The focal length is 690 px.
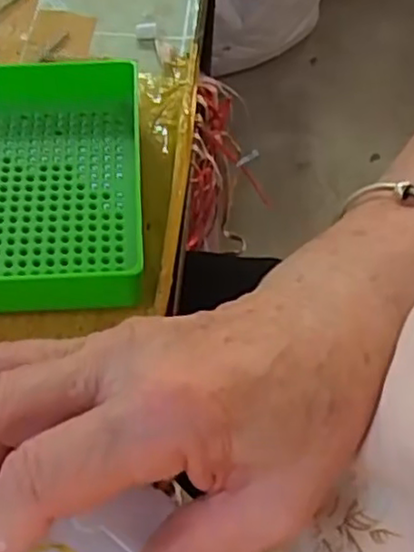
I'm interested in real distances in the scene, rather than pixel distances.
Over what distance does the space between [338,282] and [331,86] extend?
131.2cm

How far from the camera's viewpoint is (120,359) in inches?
7.63

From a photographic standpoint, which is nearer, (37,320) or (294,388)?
(294,388)

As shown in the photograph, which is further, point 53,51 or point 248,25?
point 248,25

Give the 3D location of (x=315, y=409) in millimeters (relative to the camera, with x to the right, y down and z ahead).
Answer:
(31, 38, 202)

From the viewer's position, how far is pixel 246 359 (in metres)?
0.198

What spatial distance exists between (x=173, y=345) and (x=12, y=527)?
6.4cm

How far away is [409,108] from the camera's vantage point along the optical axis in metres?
1.454

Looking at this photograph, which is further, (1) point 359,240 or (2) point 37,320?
(2) point 37,320

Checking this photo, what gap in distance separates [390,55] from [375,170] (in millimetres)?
335

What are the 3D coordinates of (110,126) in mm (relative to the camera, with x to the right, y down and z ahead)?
(-56, -87, 393)

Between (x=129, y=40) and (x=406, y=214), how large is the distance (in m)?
0.265

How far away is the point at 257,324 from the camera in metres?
0.213

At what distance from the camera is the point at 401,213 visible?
0.264 m

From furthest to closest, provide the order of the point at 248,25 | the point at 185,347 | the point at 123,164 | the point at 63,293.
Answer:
the point at 248,25, the point at 123,164, the point at 63,293, the point at 185,347

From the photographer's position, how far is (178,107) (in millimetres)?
413

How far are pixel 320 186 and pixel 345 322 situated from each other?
1098mm

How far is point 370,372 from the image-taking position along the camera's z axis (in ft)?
0.711

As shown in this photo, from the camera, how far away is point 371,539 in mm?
229

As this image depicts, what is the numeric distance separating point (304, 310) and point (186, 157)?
7.25 inches

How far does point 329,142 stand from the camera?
1378 mm

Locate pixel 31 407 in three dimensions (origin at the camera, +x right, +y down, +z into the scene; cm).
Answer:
(-5.0, 3.7, 19.4)

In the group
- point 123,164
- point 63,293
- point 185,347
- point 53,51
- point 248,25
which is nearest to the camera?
point 185,347
